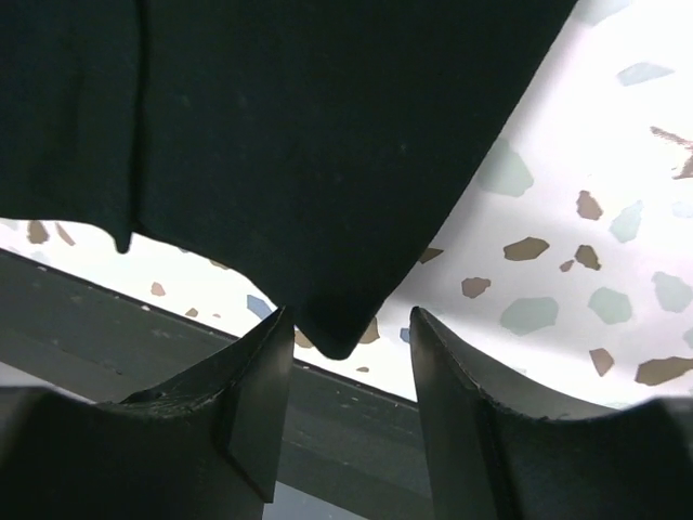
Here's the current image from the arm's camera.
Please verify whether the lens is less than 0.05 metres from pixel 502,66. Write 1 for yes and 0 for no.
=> 0
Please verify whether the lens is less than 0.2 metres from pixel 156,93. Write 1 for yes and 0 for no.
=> 1
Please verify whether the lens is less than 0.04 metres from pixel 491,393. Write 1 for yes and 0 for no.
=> 0
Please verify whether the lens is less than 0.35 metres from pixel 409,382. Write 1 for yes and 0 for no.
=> 1
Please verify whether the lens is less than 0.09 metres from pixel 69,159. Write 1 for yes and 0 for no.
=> 0
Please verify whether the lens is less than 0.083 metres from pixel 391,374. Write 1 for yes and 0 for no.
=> 0
